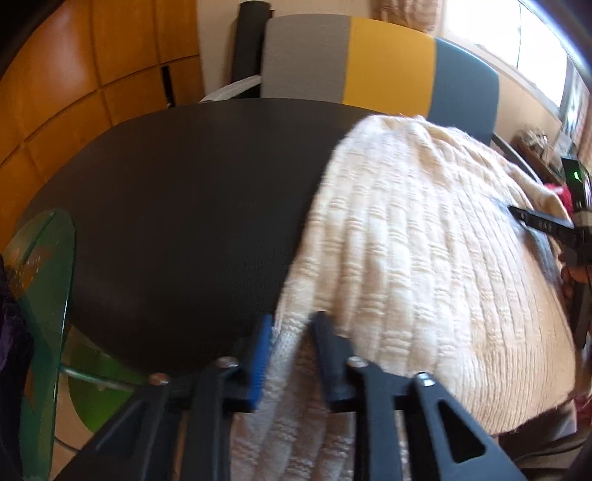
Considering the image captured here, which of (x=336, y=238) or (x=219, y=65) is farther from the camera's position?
(x=219, y=65)

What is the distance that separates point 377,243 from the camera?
0.13m

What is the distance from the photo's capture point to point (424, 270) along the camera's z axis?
11.9 centimetres

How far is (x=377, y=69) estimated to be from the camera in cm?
64.0

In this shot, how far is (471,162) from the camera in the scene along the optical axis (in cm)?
19.5

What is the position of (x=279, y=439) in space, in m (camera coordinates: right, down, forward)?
(-0.005, 0.080, 0.076)

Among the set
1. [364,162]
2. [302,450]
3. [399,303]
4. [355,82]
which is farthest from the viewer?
[355,82]

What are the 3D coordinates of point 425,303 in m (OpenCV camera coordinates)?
(0.072, 0.025, 0.105)

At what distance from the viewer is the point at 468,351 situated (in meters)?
0.09

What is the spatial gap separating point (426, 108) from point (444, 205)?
2.958ft

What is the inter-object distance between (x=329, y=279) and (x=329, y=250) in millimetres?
19

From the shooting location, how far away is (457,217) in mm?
144

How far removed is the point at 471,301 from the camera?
0.347 ft

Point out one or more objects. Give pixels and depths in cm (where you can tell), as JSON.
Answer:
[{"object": "sweater", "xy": [426, 237], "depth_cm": 13.4}, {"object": "green glass side table", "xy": [41, 296]}]

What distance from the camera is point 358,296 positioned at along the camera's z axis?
0.11 meters

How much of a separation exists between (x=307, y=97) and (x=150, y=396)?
3.455 ft

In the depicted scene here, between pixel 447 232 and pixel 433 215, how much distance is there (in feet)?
0.06

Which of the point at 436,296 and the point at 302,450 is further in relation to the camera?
the point at 436,296
